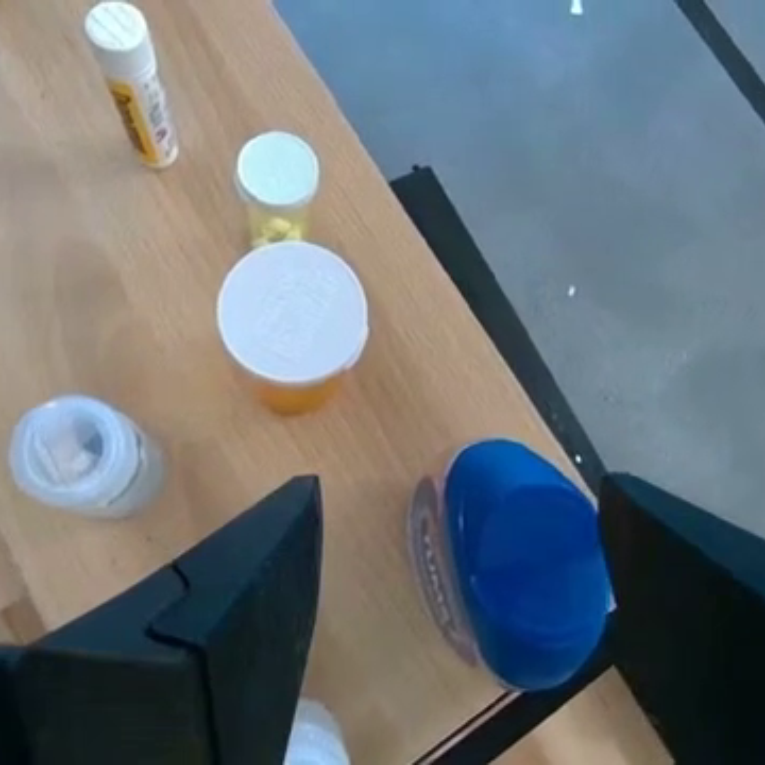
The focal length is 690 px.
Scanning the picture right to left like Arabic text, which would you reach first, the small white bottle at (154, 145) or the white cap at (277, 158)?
the white cap

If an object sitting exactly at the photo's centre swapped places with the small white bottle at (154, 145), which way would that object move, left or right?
left

